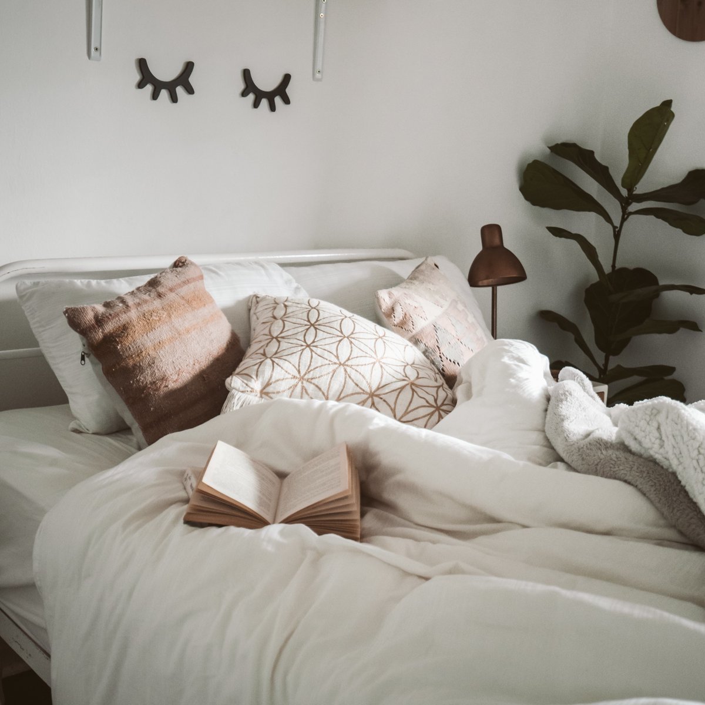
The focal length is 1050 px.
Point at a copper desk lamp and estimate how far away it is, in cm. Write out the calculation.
Pixel: (494, 265)
Endpoints: (493, 222), (496, 337)
Apparent size = √((496 - 493)² + (337 - 222)²) = 115 px
Physical size ≈ 32.3 cm
Distance from the camera = focal length · physical size / apparent size = 1050 · 32.3 / 115 = 294.9 cm
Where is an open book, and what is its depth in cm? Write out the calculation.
Pixel: (274, 494)
Endpoints: (186, 489), (358, 496)
Apparent size = √((358 - 186)² + (496 - 489)²) = 172 px
Physical size ≈ 29.0 cm
Distance from the camera = focal length · physical size / apparent size = 1050 · 29.0 / 172 = 177.0 cm
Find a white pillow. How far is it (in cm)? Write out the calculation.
Pixel: (96, 292)
Endpoints: (43, 353), (285, 272)
Apparent size = √((285 - 43)² + (353 - 272)²) = 255 px
Physical size ≈ 56.0 cm
Distance from the camera = focal length · physical size / apparent size = 1050 · 56.0 / 255 = 230.6 cm
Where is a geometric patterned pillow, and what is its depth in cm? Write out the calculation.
Pixel: (334, 362)
Endpoints: (249, 343), (450, 392)
Apparent size = √((450 - 249)² + (392 - 343)²) = 207 px
Physical size ≈ 44.4 cm
Distance from the camera = focal length · physical size / apparent size = 1050 · 44.4 / 207 = 225.2 cm
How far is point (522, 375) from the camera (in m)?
2.07
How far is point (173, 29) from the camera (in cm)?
261.9
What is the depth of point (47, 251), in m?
2.54
